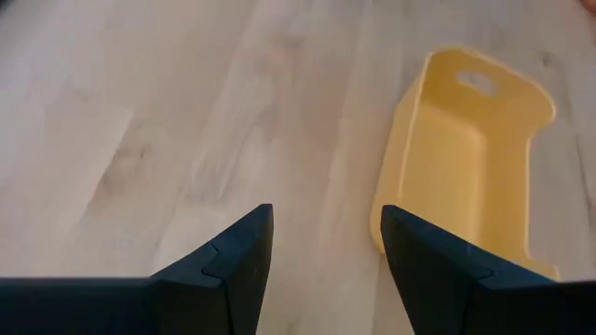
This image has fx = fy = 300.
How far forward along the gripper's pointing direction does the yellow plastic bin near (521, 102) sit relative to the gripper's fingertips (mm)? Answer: 131 millimeters
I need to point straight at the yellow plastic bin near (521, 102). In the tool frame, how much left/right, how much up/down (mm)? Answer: 154 millimeters to the right, then 27 millimeters up
